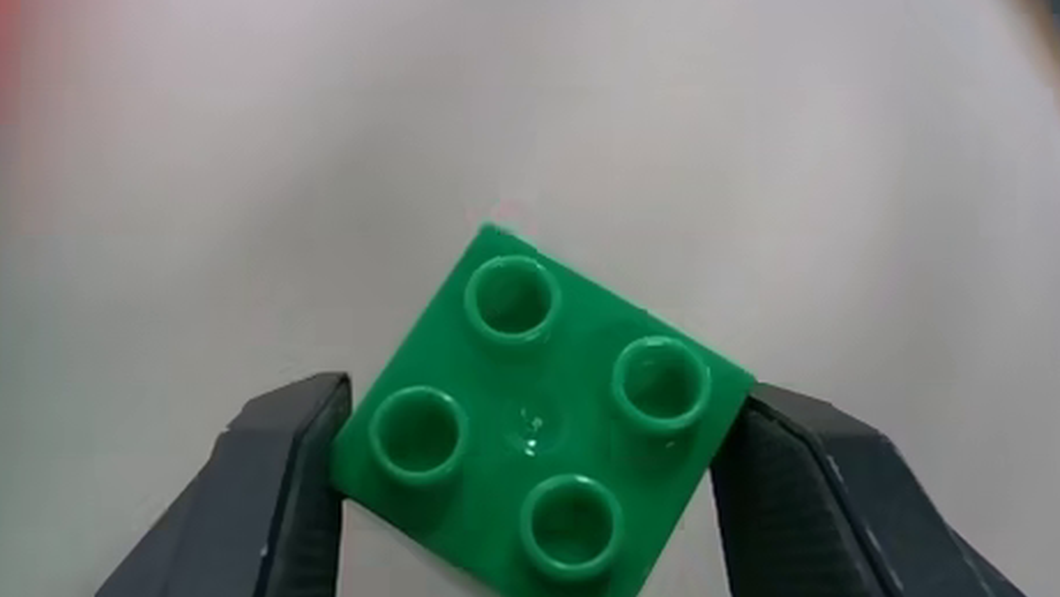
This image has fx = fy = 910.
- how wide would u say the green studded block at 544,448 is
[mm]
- 32mm
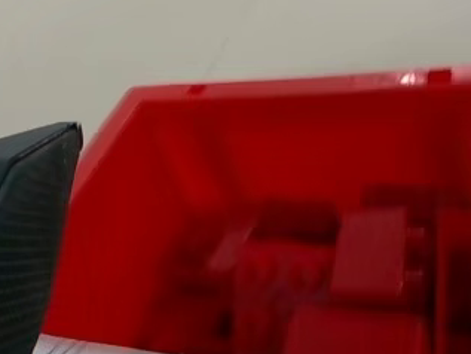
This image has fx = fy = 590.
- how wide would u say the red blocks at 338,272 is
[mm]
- 27mm
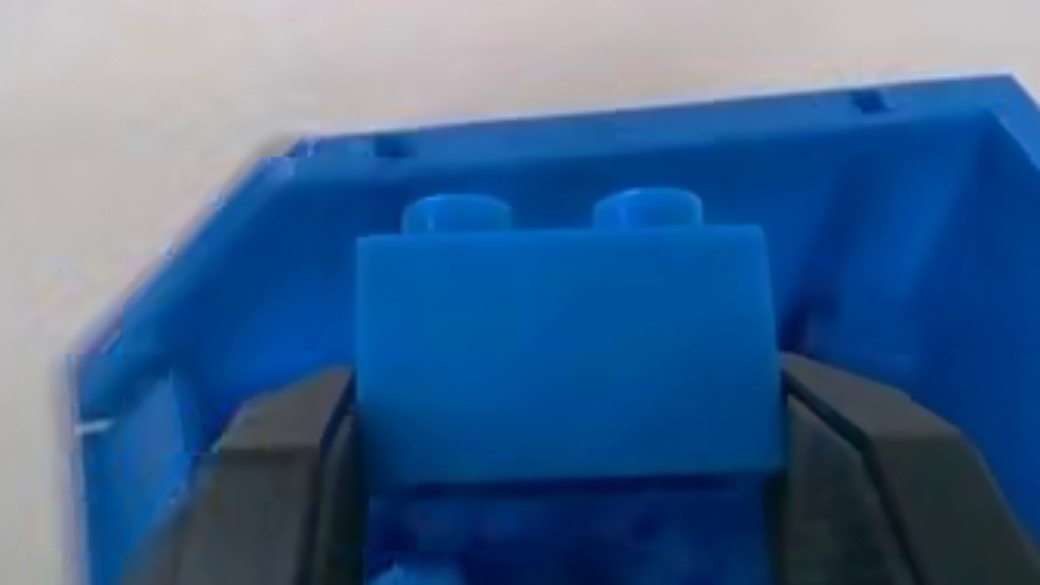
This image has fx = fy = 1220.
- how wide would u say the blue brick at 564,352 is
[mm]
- 20mm
